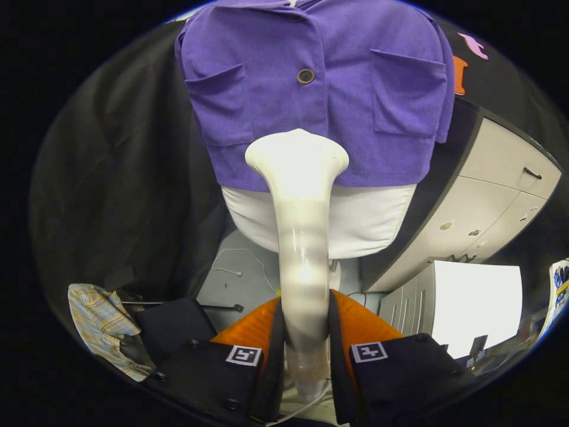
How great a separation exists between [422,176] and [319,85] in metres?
0.209

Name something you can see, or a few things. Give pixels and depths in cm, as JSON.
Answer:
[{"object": "garment steamer", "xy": [301, 236], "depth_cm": 12.2}, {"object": "purple jacket", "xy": [315, 89], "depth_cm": 18.1}]

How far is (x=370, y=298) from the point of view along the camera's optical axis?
936 mm

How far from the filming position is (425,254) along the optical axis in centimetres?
49.3

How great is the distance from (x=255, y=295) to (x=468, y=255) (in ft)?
3.720

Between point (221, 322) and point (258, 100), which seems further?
point (221, 322)

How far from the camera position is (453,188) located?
269 millimetres

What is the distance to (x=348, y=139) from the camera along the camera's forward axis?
21.9 cm

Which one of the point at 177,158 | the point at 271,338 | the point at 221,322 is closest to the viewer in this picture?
the point at 271,338

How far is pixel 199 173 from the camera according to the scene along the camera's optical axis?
107.7cm

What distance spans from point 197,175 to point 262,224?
0.874 meters

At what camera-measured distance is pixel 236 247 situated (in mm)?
1281

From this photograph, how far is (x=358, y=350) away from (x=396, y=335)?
2.9 cm

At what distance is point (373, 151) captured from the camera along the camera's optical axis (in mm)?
222

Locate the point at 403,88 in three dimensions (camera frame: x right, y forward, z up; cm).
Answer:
(13.5, 15.1, 17.8)

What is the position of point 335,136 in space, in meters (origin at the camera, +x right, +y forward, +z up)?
(0.061, 0.222, 0.113)

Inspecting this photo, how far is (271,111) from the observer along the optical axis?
21.9 cm

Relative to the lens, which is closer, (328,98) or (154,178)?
(328,98)
